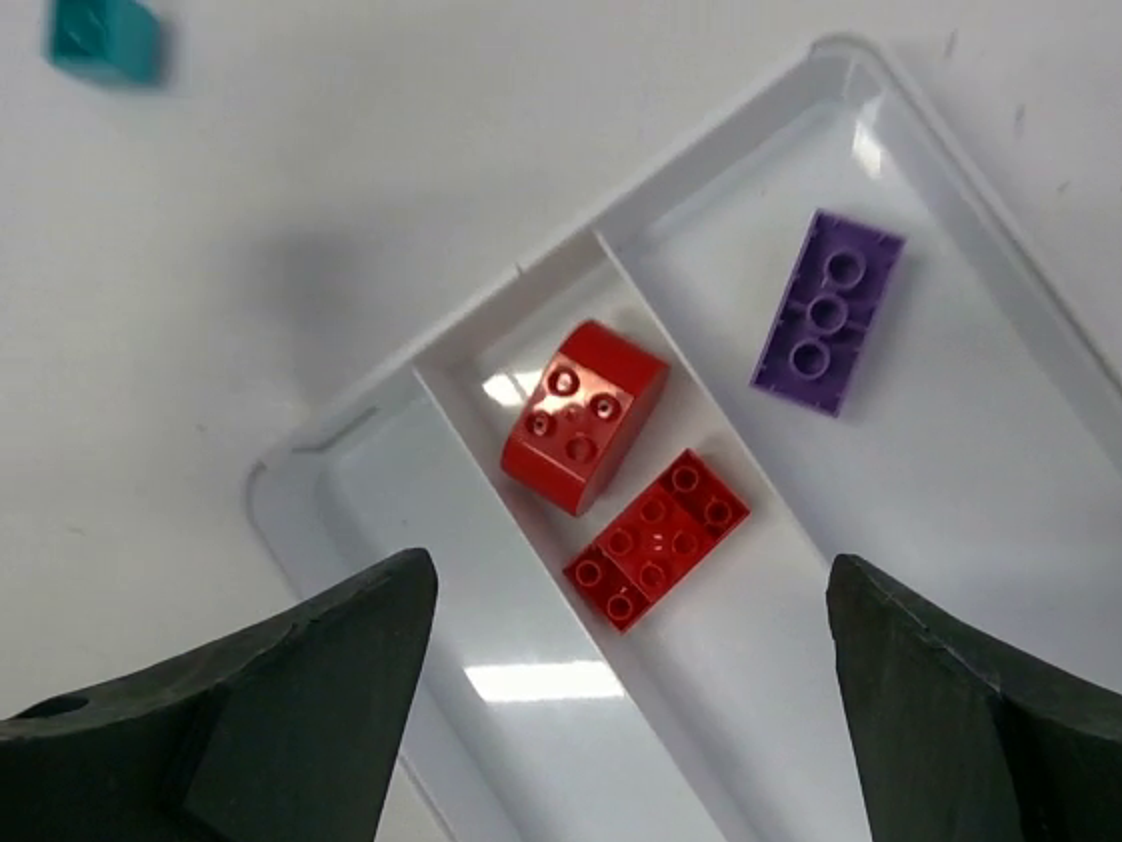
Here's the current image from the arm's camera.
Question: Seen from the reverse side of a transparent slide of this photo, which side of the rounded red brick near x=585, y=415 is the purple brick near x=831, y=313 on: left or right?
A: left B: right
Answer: A

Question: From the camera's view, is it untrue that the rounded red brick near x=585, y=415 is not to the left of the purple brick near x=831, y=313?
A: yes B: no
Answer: A

